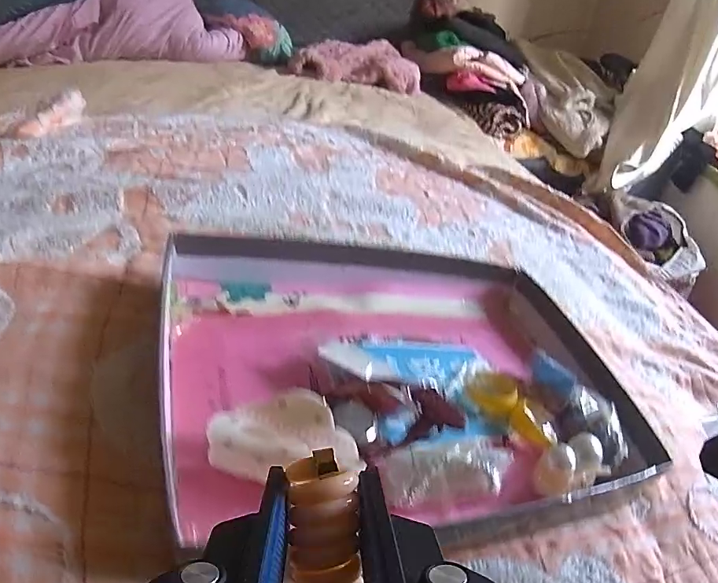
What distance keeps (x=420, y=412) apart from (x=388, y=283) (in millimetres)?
200

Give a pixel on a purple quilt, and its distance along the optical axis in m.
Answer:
(71, 24), 1.045 m

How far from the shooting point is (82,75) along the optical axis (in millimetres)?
962

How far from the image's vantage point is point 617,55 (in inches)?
71.71

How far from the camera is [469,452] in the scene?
0.233 metres

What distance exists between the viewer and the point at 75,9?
1.036 meters

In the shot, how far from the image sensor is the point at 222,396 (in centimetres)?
24.9

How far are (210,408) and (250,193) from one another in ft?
0.998

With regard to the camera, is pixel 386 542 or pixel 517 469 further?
pixel 517 469

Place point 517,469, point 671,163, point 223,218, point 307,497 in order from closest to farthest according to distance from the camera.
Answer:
point 307,497, point 517,469, point 223,218, point 671,163

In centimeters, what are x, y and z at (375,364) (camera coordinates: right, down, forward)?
(1.0, 4.3, 28.3)

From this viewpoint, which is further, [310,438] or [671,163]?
[671,163]

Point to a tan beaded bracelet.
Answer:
(326, 575)

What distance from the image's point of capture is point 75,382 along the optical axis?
0.229 metres

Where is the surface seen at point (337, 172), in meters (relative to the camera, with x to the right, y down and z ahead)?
(-0.026, -0.156, 0.624)

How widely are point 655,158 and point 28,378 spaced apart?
2012 mm

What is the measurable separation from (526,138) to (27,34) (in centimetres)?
166.1

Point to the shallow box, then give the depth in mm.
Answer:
(550, 308), 388 mm

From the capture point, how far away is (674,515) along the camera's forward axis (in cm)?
26.7

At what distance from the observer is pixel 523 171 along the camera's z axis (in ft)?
3.312
